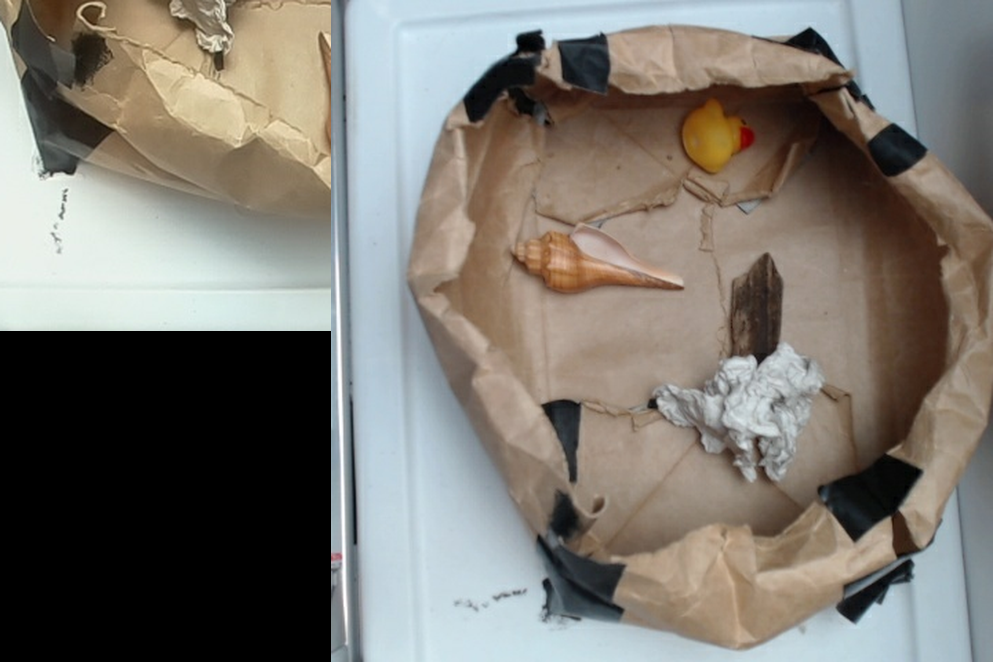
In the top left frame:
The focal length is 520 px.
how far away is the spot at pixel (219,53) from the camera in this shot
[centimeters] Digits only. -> 28.9
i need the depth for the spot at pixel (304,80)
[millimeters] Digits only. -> 288
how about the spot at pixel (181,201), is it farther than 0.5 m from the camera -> no
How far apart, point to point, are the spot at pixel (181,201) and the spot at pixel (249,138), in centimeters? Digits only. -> 11.2
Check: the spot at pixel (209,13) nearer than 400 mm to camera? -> yes
